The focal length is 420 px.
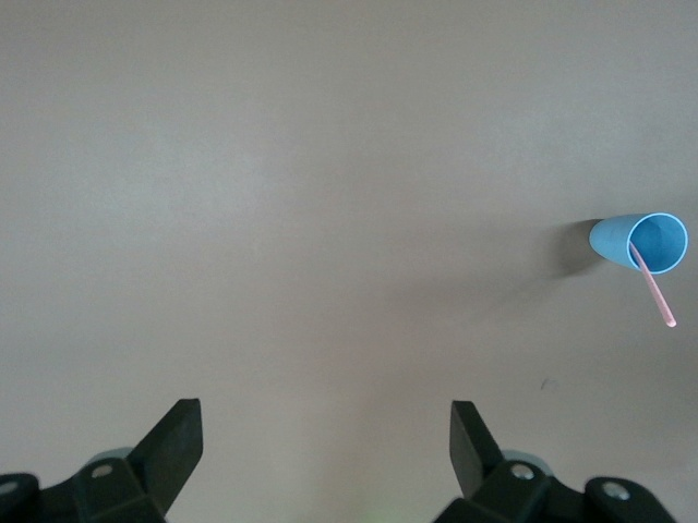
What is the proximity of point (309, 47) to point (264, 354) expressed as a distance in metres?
0.45

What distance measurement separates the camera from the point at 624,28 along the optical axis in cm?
58.1

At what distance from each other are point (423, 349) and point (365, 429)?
15.7 cm

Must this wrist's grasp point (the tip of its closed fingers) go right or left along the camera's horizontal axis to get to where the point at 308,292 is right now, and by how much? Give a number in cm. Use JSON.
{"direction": "left", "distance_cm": 5.5}

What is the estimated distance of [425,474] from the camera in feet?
2.21

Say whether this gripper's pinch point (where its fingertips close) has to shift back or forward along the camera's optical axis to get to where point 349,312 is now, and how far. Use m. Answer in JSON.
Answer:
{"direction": "forward", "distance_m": 0.467}

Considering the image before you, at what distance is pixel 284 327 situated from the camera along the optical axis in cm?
63.3

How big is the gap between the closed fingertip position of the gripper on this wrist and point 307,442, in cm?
54.4

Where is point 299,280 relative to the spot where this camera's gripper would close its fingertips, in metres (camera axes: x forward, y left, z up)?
(0.459, 0.068, 0.041)

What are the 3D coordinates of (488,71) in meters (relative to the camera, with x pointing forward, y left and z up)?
(0.586, -0.189, 0.272)

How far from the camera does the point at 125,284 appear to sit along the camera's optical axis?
0.62 meters

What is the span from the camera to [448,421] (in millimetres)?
660

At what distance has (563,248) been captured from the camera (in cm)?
62.5

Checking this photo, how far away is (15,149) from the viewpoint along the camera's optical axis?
1.925 feet

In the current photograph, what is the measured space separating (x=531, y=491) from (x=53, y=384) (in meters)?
0.74

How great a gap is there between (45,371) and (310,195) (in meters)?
0.48

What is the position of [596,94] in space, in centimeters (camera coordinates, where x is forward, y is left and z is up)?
(59.3, -34.5, 24.4)

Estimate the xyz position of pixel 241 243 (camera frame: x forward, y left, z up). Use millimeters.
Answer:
(613, 161, 33)

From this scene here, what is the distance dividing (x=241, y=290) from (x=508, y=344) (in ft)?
1.35

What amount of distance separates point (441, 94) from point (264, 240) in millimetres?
324

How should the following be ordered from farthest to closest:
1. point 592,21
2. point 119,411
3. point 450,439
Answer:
point 119,411
point 592,21
point 450,439

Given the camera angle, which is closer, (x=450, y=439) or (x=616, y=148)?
(x=450, y=439)

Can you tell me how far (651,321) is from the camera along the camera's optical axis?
0.64 meters

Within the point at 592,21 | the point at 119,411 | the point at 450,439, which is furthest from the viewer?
the point at 119,411

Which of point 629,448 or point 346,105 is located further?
point 629,448

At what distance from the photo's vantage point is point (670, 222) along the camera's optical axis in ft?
1.70
